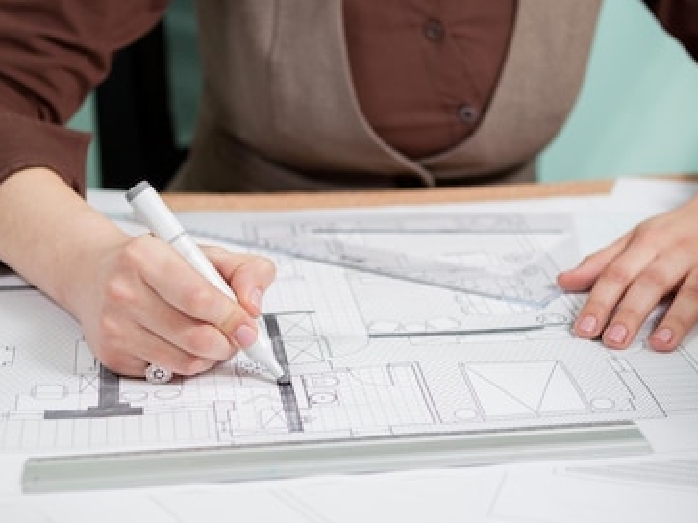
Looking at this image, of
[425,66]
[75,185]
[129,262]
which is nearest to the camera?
[129,262]

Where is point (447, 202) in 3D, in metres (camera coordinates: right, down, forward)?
(0.08, -0.05, 1.09)

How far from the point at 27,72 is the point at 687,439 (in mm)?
592

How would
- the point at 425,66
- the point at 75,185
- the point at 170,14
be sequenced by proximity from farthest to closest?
the point at 170,14 → the point at 425,66 → the point at 75,185

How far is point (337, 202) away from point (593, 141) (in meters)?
1.01

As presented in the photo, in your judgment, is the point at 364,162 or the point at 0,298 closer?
the point at 0,298

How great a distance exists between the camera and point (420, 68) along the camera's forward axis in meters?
1.18

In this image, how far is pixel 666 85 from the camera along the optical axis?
6.48 ft

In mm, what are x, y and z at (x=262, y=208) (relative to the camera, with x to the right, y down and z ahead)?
(-68, -42, 1073)

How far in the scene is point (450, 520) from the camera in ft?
2.10

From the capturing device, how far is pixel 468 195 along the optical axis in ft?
3.60

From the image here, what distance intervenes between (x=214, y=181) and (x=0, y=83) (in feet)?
1.06

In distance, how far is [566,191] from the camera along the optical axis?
1111 mm

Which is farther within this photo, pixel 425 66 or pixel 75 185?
pixel 425 66

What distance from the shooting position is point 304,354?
81 cm

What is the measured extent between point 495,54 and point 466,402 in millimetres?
515

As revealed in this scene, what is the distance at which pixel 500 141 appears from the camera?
47.7 inches

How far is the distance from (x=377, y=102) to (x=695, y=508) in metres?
0.61

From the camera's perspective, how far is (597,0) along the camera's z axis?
48.6 inches

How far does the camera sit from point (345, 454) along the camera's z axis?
696 millimetres

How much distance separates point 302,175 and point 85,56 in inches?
9.4

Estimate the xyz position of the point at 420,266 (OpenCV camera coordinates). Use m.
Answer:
(0.05, 0.00, 0.95)

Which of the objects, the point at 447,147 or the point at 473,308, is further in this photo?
the point at 447,147
